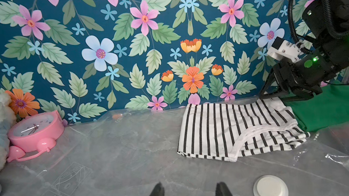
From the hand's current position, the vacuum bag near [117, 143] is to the left.
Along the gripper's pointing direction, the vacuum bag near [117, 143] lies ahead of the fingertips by 25 cm.
